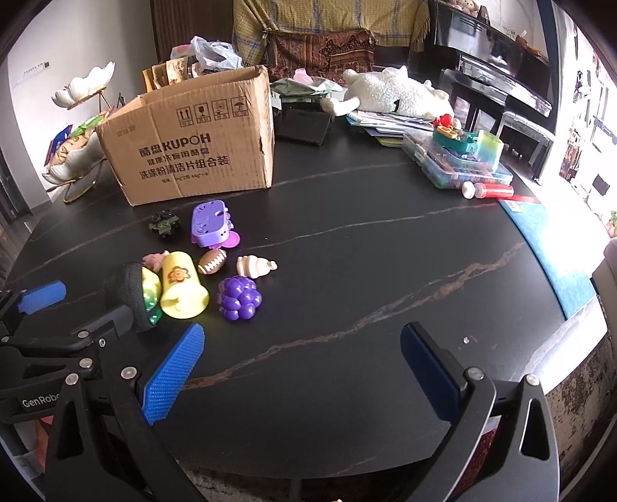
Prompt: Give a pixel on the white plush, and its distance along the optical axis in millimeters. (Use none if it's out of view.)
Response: (x=393, y=95), 404 mm

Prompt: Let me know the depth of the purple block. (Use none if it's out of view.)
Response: 235 mm

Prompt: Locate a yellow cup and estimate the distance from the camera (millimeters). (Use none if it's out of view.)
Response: (x=181, y=286), 173 mm

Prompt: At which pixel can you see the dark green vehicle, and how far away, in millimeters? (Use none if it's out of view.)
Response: (x=165, y=223), 249 mm

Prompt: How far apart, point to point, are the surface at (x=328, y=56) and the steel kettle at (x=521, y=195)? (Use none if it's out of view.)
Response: none

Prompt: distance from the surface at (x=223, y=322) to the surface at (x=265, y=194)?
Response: 179 mm

